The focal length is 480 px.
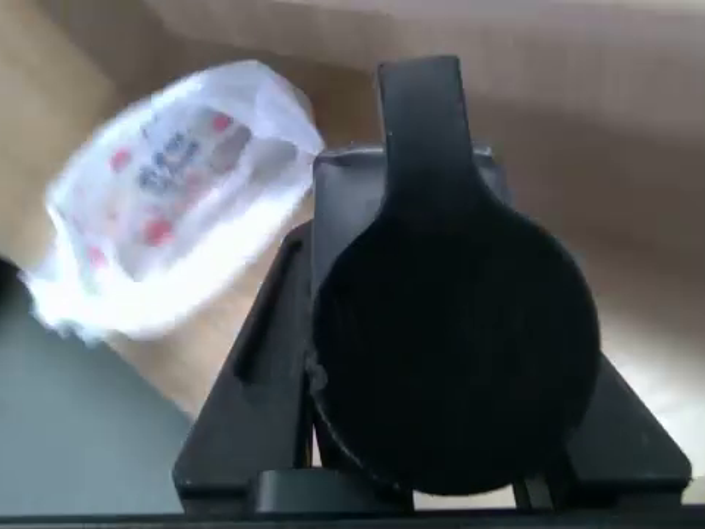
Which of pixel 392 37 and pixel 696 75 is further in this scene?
pixel 392 37

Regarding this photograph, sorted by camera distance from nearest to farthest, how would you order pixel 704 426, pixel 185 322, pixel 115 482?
pixel 704 426 < pixel 185 322 < pixel 115 482

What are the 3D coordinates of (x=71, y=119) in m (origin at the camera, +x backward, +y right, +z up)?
(-0.810, -0.478, 0.246)

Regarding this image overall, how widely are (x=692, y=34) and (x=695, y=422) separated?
29.9 cm

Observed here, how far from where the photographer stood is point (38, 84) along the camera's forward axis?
2.467ft

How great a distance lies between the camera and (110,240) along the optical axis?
58.9 cm

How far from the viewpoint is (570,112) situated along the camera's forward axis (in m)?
0.514

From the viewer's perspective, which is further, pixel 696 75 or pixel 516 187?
pixel 516 187

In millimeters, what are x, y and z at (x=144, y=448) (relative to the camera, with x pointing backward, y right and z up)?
(-1179, -512, -454)

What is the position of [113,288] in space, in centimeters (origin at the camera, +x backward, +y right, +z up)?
(-55.1, -27.5, -2.8)

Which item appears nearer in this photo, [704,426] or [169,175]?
[704,426]

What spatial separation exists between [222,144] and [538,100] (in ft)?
1.293

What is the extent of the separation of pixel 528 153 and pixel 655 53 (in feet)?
0.481

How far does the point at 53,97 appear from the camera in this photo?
775 mm

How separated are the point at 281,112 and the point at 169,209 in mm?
208

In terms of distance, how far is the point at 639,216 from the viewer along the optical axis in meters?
0.451

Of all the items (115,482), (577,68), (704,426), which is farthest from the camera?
(115,482)

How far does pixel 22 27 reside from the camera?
708 millimetres

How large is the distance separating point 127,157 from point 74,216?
9.2 cm

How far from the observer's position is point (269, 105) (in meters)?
0.539

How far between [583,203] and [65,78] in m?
0.797

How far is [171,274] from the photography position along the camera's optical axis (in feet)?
1.941

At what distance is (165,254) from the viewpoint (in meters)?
0.609
